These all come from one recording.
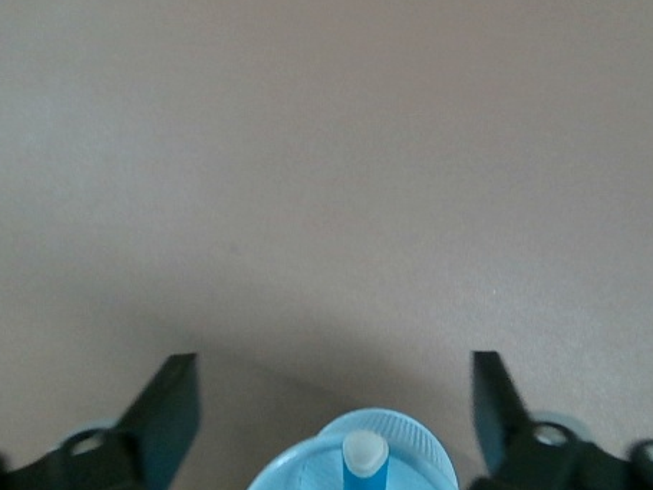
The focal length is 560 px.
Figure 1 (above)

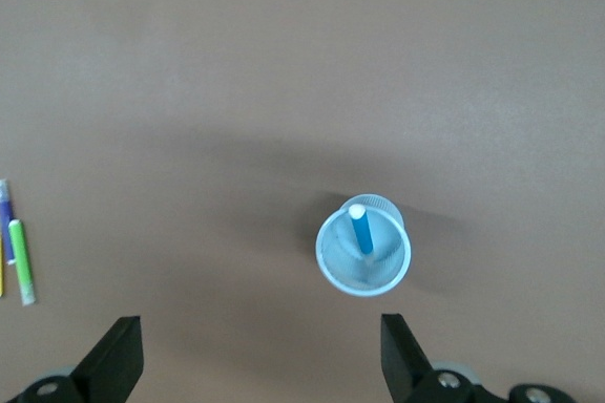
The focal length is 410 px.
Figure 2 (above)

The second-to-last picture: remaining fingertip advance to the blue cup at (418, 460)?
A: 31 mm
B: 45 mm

B

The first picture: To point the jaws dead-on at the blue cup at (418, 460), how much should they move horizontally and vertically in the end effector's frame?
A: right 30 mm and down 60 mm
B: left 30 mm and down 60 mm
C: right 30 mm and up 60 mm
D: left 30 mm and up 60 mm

A

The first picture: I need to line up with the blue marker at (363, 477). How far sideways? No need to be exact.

Right 9 mm.

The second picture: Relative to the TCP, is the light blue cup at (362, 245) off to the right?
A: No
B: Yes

B

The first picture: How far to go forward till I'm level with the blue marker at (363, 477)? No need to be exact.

7 mm.

